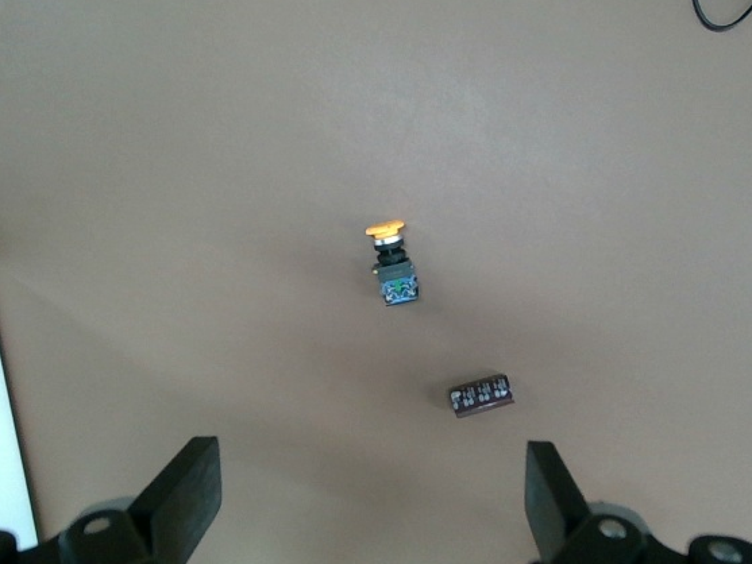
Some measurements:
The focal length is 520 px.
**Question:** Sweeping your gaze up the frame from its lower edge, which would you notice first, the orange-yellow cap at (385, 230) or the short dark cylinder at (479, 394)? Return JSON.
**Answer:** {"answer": "the short dark cylinder"}

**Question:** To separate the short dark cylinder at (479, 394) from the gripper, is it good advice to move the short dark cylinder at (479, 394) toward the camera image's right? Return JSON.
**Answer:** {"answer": "yes"}

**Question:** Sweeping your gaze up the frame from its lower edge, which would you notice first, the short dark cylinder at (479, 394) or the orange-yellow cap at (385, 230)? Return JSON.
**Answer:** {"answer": "the short dark cylinder"}

